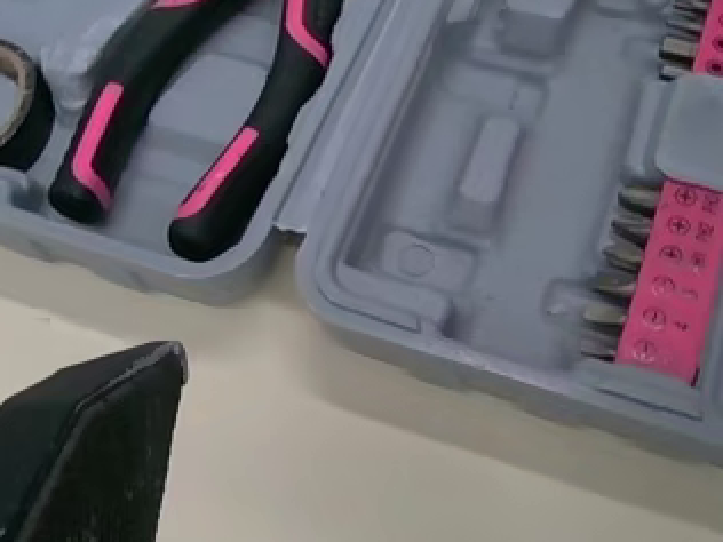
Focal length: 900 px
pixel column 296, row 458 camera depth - 19cm
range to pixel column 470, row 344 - 19cm
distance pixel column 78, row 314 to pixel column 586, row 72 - 14cm
